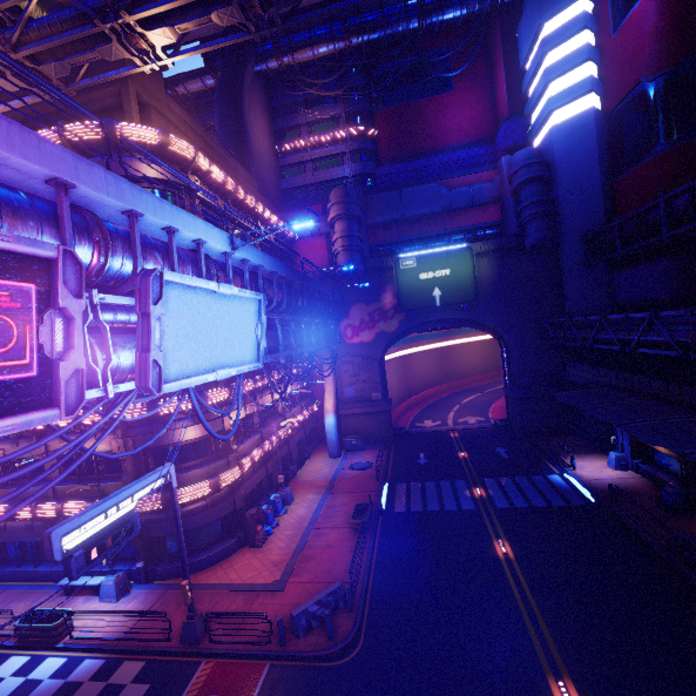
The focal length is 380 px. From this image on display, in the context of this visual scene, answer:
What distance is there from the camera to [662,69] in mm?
25461

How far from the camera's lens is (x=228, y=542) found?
20814 mm

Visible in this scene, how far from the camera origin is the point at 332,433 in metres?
35.5

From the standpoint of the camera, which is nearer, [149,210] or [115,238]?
[115,238]

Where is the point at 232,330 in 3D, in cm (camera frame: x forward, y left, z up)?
(1326, 409, 61)

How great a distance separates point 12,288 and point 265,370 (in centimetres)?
1499

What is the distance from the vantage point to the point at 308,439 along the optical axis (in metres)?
38.9

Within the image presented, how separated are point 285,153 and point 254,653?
5091 cm

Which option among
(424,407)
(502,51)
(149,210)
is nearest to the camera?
(149,210)

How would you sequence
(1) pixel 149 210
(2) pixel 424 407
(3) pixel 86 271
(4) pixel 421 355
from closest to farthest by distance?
1. (3) pixel 86 271
2. (1) pixel 149 210
3. (2) pixel 424 407
4. (4) pixel 421 355

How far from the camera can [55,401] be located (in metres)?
6.52

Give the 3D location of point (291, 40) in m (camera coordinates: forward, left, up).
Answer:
(42.70, 6.35, 34.41)

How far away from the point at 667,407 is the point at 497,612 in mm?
13588

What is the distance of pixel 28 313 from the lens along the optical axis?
6.05 meters

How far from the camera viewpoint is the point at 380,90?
47.6 m

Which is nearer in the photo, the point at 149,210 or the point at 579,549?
the point at 149,210

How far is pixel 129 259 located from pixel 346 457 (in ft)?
97.2

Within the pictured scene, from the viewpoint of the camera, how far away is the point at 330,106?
47.5m

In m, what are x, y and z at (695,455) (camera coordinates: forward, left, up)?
(13.50, -12.27, -3.84)

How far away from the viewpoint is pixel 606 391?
2479 cm

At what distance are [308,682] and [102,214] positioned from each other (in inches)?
626

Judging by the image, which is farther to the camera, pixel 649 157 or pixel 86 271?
pixel 649 157

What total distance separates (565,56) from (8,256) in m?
42.7
